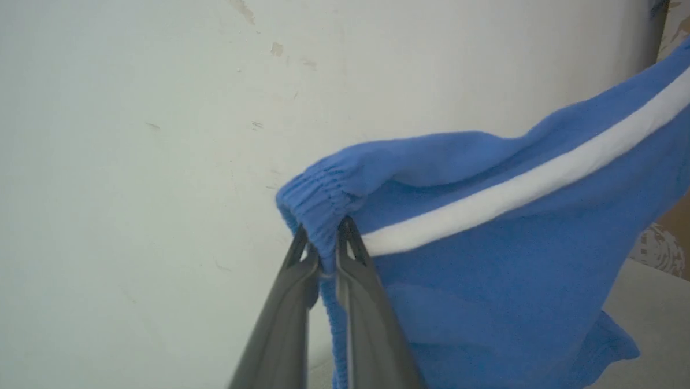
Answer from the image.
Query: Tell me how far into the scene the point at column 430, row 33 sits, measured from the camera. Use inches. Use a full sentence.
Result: The estimated depth of the point at column 430, row 33 from the camera is 18.8 inches.
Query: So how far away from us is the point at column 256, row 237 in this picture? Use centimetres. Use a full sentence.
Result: In camera coordinates, the point at column 256, row 237 has a depth of 44.7 centimetres.
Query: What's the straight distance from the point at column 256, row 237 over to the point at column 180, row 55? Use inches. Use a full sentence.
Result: The distance of the point at column 256, row 237 from the point at column 180, row 55 is about 10.5 inches.
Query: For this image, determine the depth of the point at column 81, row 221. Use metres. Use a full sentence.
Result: From the viewpoint of this photo, the point at column 81, row 221 is 0.333 metres away.
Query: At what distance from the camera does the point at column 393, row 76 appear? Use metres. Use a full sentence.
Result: Looking through the camera, the point at column 393, row 76 is about 0.473 metres away.
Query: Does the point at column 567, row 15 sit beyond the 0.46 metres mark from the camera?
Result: yes
